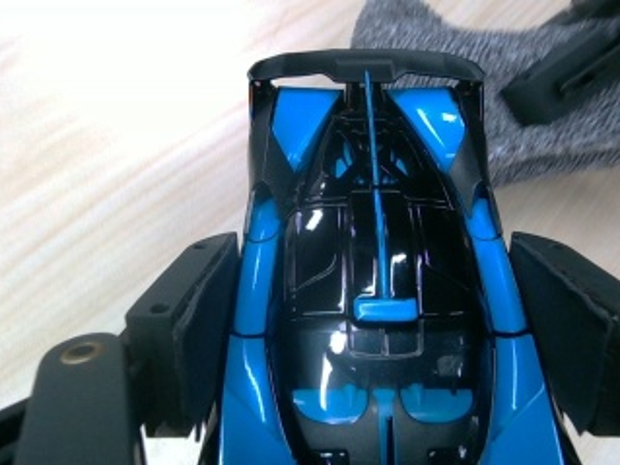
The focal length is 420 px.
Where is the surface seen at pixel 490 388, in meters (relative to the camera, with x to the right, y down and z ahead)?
(0.034, 0.030, 0.078)

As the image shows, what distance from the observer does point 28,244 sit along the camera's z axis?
0.210 metres

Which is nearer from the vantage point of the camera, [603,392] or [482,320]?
[603,392]

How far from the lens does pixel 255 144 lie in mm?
101

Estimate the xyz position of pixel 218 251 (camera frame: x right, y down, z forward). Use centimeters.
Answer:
(-1.9, 0.4, 8.8)

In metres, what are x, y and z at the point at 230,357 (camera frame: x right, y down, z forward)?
(-0.016, 0.025, 0.084)

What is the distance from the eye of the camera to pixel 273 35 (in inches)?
10.77

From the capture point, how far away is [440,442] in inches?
2.96

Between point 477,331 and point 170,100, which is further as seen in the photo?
point 170,100

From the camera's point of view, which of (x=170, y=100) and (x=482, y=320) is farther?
(x=170, y=100)

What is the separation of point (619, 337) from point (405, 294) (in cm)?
3.6

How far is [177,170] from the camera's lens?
0.229 m

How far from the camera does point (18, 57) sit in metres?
0.262

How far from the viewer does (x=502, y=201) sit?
222 mm

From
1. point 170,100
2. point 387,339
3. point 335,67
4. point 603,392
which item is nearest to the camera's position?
point 603,392

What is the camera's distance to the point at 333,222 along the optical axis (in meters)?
0.092

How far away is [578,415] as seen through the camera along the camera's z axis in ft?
0.219

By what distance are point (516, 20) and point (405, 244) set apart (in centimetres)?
27.6

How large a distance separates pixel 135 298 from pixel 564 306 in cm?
18.0

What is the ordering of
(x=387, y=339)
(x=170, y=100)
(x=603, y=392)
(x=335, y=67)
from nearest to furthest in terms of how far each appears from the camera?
(x=603, y=392) < (x=387, y=339) < (x=335, y=67) < (x=170, y=100)

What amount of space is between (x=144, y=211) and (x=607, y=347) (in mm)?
205

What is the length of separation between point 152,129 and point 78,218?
63mm

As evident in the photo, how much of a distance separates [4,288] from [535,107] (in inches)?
9.57
